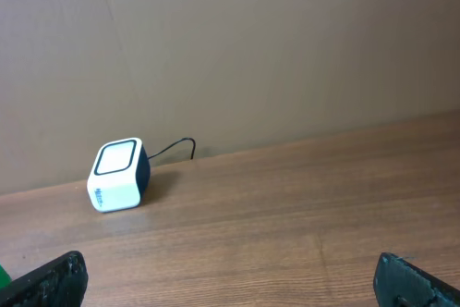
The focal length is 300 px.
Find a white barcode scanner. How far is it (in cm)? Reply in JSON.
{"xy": [119, 174], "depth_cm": 50.8}
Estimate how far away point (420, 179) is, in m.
0.415
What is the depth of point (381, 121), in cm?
61.8
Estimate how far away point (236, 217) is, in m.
0.431
